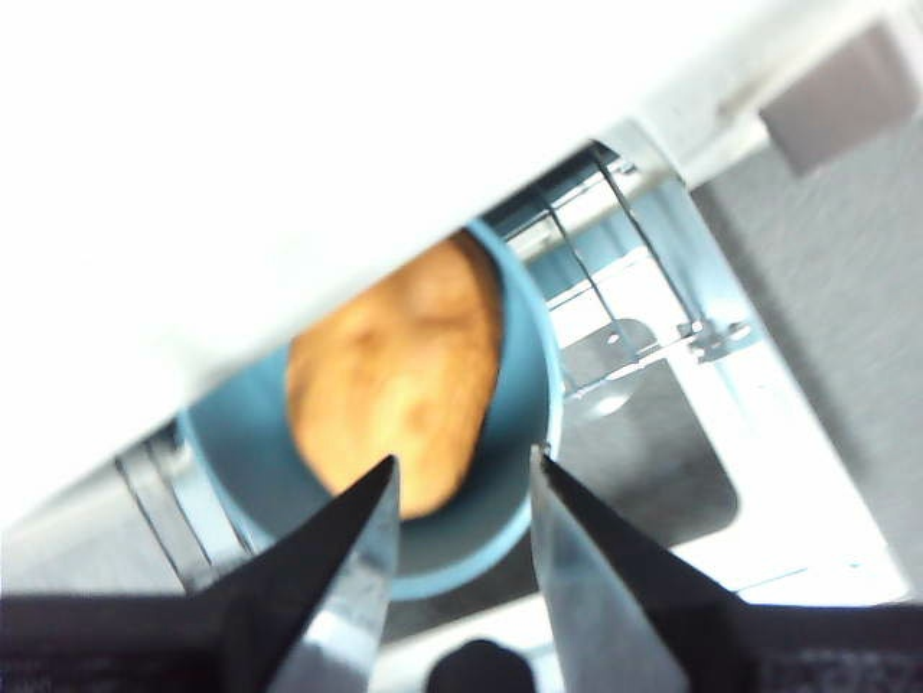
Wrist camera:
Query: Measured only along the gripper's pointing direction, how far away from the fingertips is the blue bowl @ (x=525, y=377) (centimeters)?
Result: Around 5.5 centimeters to go.
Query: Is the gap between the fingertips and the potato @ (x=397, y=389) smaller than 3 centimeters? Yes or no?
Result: no
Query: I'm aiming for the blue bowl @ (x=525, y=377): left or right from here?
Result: Looks like right.
